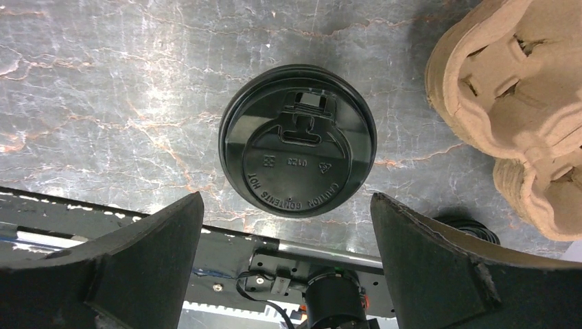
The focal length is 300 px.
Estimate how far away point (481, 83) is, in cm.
23.2
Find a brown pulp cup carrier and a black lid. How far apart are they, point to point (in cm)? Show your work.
Brown pulp cup carrier: at (504, 68), depth ≈ 22.9 cm
Black lid: at (298, 142), depth ≈ 15.6 cm
Gap across the image ≈ 17.5 cm
Depth gap = 22.9 − 15.6 = 7.3 cm
Distance = √(gap across the image² + depth gap²) = √(17.5² + 7.3²) = 19.0 cm
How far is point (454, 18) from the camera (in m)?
0.24
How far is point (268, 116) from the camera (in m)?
0.15
